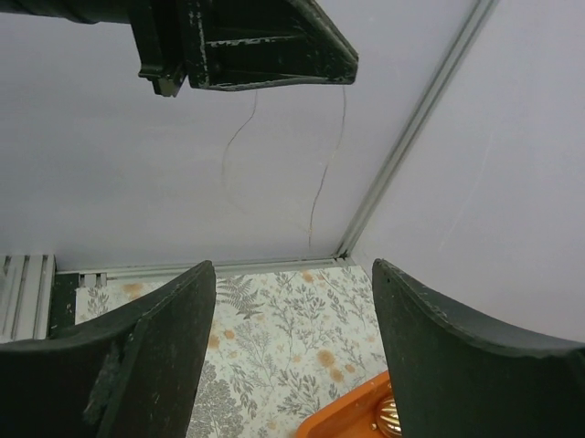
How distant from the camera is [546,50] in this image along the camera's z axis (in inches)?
23.34

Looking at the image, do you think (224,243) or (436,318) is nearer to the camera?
(436,318)

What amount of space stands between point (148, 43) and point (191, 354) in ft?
0.430

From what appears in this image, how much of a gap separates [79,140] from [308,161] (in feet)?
1.457

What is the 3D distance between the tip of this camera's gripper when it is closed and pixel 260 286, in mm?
718

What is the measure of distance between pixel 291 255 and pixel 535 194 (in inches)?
23.74

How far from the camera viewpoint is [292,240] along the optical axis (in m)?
0.971

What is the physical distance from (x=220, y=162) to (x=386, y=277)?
639 mm

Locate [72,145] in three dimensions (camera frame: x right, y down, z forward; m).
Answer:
(-0.374, -0.130, 0.594)

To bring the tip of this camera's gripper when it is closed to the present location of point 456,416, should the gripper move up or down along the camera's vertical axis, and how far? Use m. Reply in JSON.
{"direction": "down", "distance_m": 0.020}

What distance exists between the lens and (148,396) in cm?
8.2

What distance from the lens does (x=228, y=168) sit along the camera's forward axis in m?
0.738

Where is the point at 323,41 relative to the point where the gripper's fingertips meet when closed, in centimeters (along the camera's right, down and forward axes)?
(1.5, -10.9, 2.7)

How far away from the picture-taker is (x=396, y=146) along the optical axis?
0.865 m

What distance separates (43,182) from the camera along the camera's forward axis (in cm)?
62.0

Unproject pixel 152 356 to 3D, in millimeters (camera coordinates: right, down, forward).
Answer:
(-34, 32, 84)

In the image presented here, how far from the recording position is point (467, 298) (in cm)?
72.8

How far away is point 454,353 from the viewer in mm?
72

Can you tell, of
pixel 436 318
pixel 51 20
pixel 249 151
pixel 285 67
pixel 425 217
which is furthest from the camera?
pixel 425 217

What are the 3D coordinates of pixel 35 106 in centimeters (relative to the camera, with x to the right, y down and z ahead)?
(-39.5, -17.7, 53.5)

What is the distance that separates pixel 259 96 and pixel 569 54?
1.679 feet

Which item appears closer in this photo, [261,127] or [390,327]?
[390,327]

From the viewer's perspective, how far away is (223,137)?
686 millimetres

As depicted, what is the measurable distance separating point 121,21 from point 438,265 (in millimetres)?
765

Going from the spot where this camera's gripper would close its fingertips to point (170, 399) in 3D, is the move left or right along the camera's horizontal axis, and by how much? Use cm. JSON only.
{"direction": "left", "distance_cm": 3.2}

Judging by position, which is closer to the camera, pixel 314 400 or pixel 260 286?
pixel 314 400

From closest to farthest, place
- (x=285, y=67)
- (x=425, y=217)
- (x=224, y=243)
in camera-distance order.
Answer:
(x=285, y=67)
(x=425, y=217)
(x=224, y=243)
